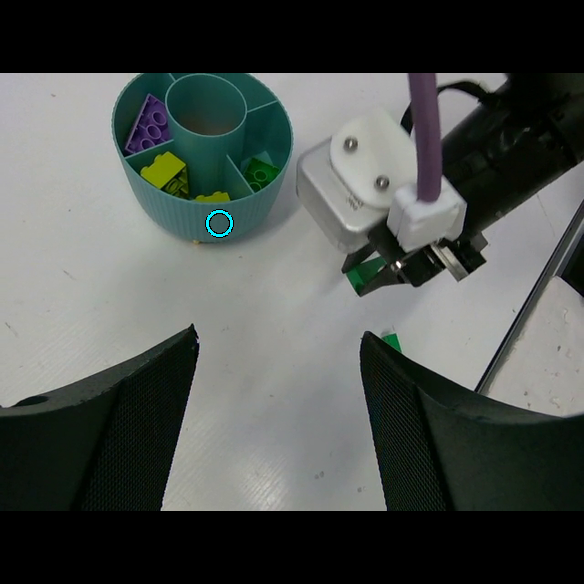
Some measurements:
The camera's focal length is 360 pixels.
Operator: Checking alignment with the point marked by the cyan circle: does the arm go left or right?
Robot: Left
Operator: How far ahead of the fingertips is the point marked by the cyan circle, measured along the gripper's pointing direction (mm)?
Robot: 161 mm
